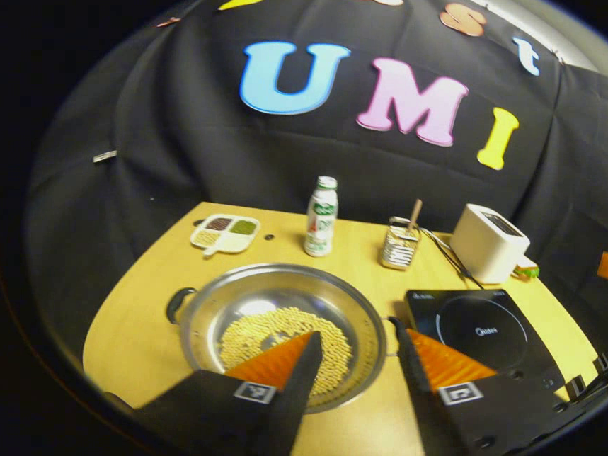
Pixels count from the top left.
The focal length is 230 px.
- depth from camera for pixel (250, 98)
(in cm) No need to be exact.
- About 60 cm
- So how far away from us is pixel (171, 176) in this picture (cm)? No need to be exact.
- About 71 cm
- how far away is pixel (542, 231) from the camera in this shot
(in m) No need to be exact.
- About 0.62 m
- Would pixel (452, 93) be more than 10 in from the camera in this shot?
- Yes
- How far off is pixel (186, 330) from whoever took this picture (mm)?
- About 250 mm
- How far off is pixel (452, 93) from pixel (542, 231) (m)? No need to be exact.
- About 0.85 m
